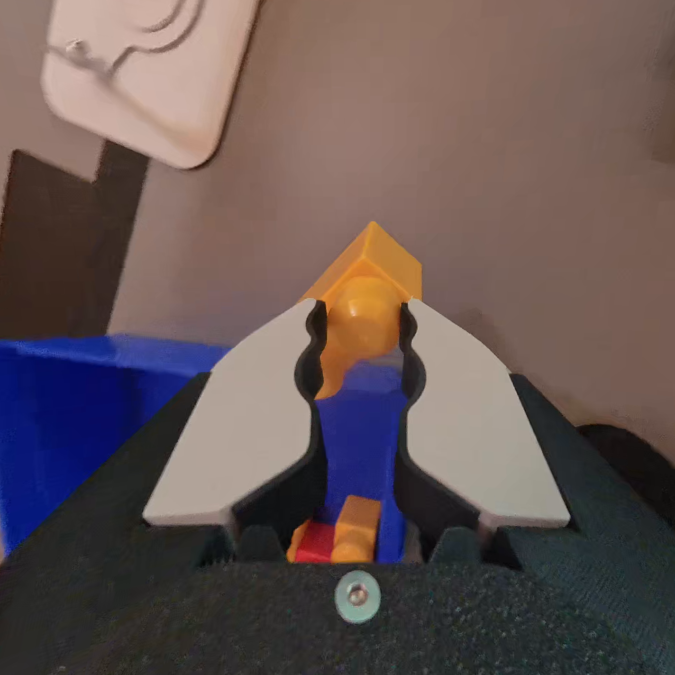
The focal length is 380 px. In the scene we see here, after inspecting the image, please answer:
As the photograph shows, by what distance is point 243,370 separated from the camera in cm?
9.5

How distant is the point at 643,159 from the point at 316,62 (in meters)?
0.233

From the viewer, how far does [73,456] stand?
346mm

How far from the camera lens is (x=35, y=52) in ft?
1.111

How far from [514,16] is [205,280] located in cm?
29.4

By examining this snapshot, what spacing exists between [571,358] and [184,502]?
280 millimetres

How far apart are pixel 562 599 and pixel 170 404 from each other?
7.8 centimetres

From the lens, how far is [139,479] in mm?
70

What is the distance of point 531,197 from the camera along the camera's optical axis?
254mm

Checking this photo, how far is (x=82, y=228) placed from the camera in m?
0.361

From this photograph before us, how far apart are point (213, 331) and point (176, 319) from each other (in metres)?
0.037

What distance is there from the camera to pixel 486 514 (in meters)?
0.062

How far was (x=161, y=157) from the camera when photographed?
32.1cm

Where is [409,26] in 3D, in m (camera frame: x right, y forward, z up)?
(0.050, 0.256, 0.213)

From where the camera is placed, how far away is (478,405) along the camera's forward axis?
0.271ft

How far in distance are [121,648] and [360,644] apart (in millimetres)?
28

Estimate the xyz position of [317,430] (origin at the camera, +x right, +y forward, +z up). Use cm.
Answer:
(-0.4, 7.9, -1.9)

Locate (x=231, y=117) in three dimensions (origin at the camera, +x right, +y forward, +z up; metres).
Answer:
(-0.082, 0.303, 0.172)
